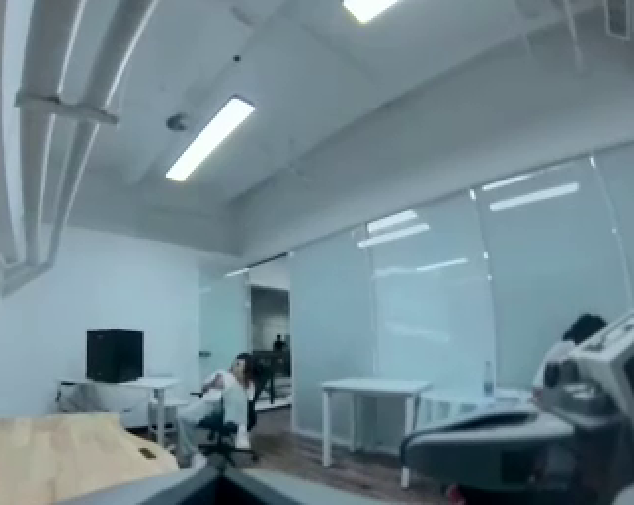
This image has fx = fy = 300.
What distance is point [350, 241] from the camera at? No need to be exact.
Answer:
3.6 m
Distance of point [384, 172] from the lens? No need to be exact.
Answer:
3.5 m
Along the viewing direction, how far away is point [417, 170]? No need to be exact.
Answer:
3.3 m
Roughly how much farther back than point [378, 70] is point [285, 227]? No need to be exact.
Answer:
1.4 m
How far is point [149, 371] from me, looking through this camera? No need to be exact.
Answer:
3.0 m
